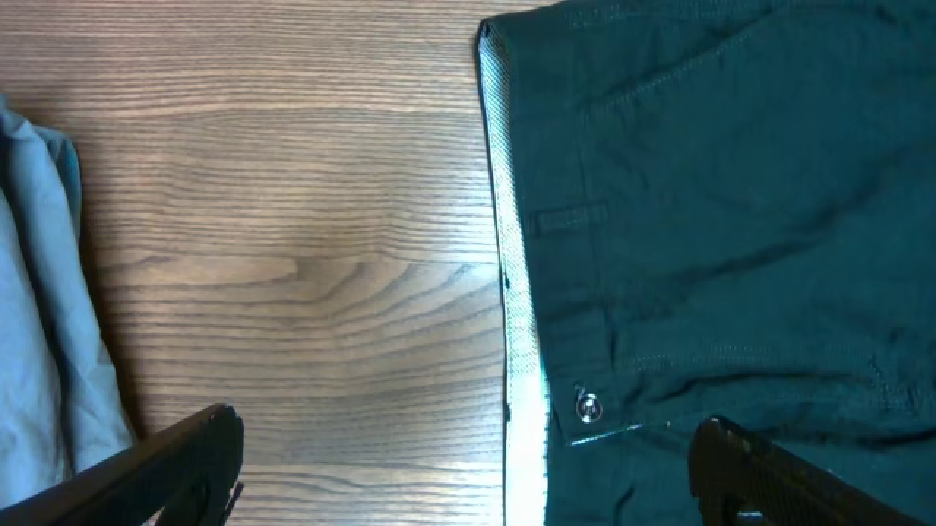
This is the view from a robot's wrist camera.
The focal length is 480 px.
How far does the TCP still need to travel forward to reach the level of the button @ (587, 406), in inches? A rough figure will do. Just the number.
6
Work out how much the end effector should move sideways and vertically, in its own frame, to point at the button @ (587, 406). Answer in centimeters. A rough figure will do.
7 to the right; 13 down
